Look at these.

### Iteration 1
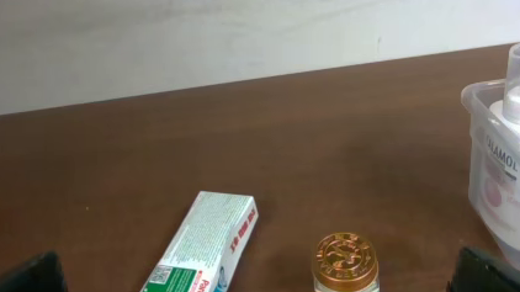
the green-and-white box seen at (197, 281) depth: 26.9 cm
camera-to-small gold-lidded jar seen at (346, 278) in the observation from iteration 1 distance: 23.3 cm

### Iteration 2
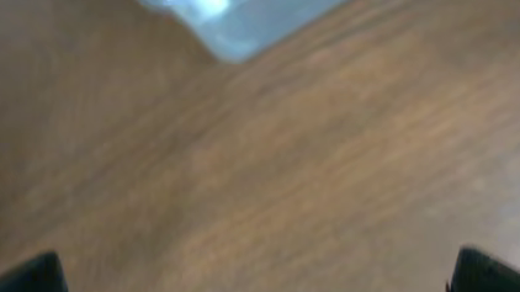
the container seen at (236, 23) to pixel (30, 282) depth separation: 14.4 cm
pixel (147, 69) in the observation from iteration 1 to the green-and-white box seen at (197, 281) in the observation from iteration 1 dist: 43.3 cm
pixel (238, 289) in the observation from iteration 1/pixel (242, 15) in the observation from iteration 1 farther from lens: Pixel (242, 15) in the observation from iteration 1
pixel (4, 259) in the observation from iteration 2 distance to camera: 28.1 cm
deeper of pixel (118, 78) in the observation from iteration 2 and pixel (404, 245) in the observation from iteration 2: Pixel (118, 78) in the observation from iteration 2
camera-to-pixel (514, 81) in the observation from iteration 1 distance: 25.5 cm
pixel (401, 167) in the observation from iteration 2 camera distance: 23.5 cm
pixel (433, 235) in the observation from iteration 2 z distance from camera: 22.3 cm
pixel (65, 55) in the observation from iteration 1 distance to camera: 61.3 cm
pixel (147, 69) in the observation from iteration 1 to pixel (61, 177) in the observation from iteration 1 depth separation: 15.3 cm
